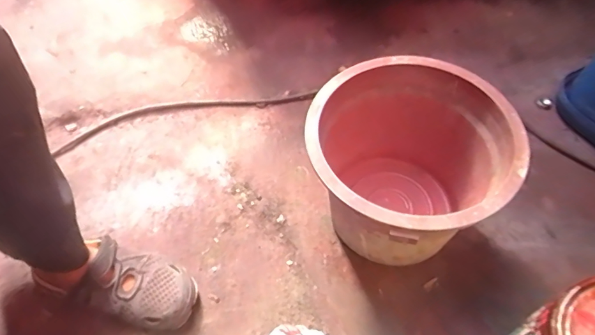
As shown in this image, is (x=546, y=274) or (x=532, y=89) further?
(x=532, y=89)

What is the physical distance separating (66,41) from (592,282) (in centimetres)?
112.5

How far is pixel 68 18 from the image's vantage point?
3.456 ft

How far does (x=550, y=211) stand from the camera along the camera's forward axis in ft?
2.37

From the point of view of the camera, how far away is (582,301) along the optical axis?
1.370 feet

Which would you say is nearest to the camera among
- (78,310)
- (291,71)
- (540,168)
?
(78,310)

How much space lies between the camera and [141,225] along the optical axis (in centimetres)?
73.1

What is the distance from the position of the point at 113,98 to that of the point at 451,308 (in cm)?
77.5

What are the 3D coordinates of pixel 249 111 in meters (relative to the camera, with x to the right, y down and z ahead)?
(-0.100, -0.117, 0.858)

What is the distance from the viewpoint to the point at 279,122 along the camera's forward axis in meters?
0.83

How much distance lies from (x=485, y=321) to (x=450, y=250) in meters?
0.11

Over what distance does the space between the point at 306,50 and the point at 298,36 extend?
5.9 cm

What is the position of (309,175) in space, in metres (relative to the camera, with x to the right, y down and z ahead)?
(0.023, 0.015, 0.763)

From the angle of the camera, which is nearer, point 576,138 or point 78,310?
point 78,310

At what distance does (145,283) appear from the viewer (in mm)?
628

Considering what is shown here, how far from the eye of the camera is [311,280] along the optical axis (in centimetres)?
66.0

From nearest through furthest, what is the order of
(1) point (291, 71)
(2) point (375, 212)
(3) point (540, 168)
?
(2) point (375, 212) < (3) point (540, 168) < (1) point (291, 71)

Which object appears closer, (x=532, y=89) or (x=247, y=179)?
(x=247, y=179)

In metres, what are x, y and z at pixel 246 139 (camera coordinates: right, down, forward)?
(-0.103, -0.057, 0.817)

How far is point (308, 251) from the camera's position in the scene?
0.68m

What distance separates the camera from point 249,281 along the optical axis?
2.208 ft

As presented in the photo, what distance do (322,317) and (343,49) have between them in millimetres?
596

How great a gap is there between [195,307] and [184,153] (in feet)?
1.02
